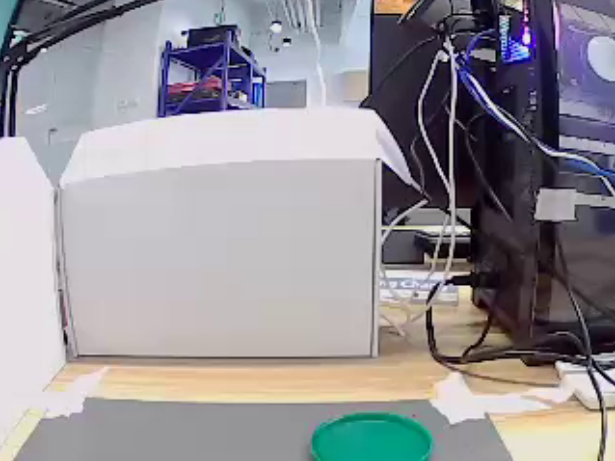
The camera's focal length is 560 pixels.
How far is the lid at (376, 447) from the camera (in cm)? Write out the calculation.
Actual span ≈ 8.6 cm
Opposite edges: (311, 447), (432, 447)
Span in pixels = 432 - 311 = 121 px
Distance = focal length × actual span / span in pixels = 560 × 8.6 / 121 = 39.8 cm
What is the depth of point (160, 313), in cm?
50.9
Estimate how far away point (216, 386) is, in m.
0.47
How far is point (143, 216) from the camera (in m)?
0.47
